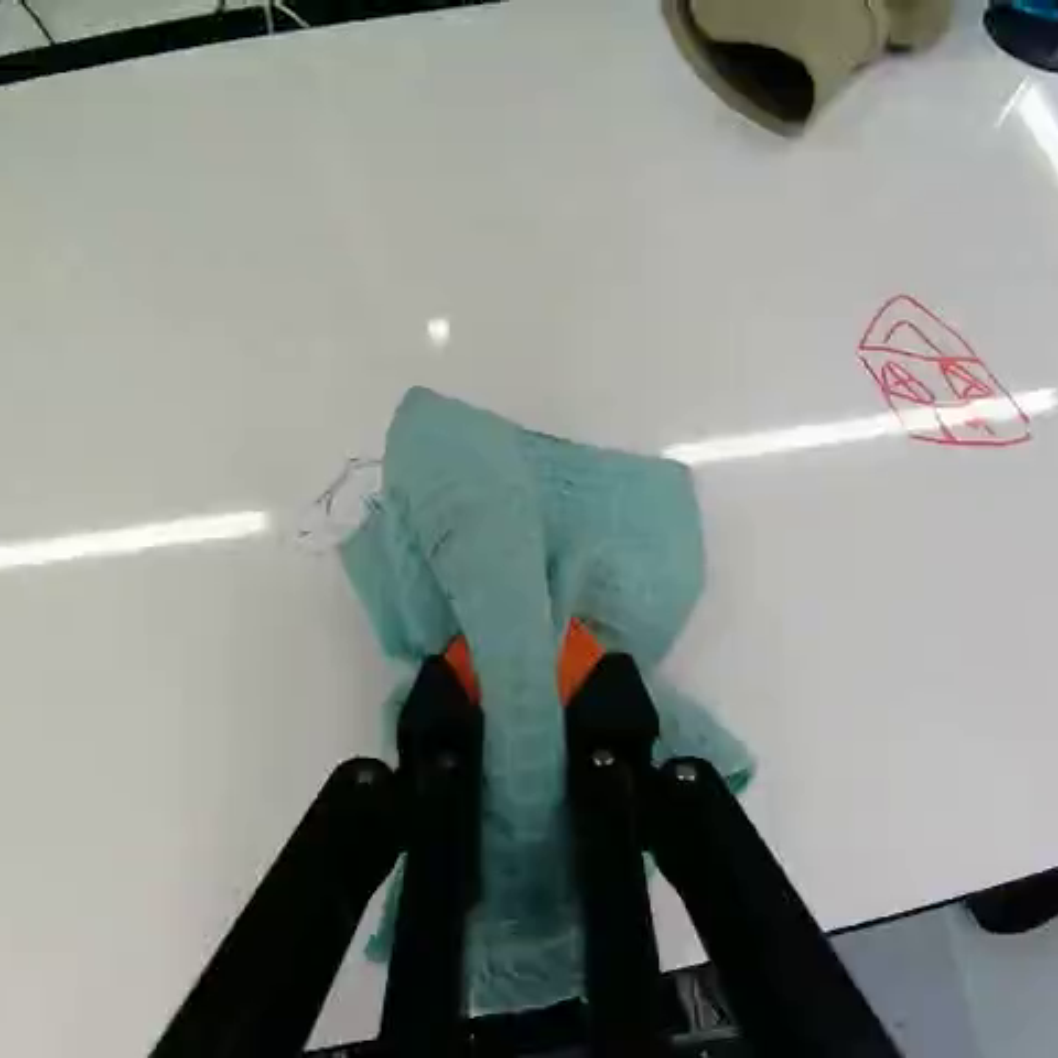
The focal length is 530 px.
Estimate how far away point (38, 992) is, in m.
0.195
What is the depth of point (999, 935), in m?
0.837
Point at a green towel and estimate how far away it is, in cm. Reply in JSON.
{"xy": [503, 530], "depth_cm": 13.9}
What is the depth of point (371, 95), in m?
0.350
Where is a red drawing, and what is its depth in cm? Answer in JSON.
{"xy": [937, 386], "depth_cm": 28.1}
